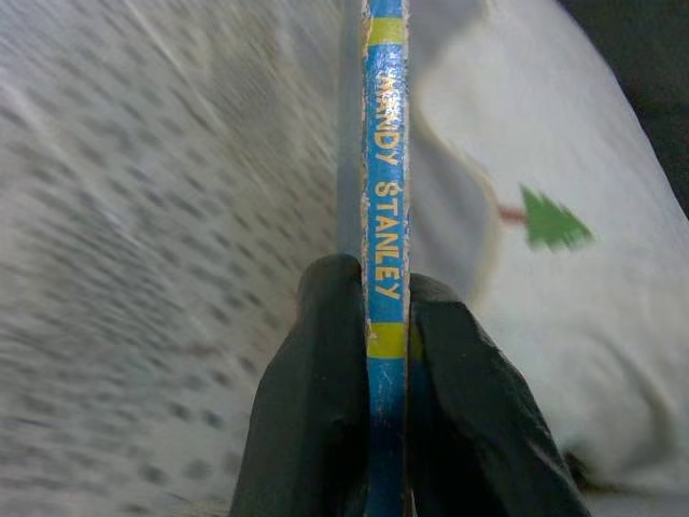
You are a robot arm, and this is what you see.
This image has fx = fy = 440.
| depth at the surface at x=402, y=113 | 78 mm |
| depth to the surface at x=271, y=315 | 218 mm |
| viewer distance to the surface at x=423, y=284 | 85 mm |
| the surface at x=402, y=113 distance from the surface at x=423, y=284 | 32 mm |
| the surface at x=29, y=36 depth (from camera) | 188 mm |
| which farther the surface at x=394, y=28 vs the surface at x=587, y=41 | the surface at x=587, y=41 |
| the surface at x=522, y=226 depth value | 262 mm |
